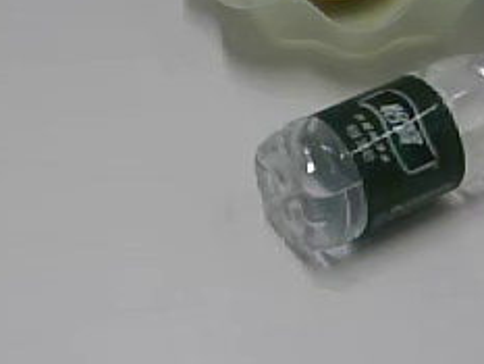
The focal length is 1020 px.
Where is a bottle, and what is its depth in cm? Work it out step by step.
Pixel: (455, 123)
Opposite edges: (405, 78), (454, 188)
Apparent size = sqrt((454 - 405)**2 + (188 - 78)**2) = 120 px
True size ~ 5.4 cm
Distance = focal length * true size / apparent size = 1020 * 5.4 / 120 = 45.9 cm
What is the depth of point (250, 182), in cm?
50.0
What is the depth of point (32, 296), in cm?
45.8
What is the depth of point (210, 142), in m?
0.520
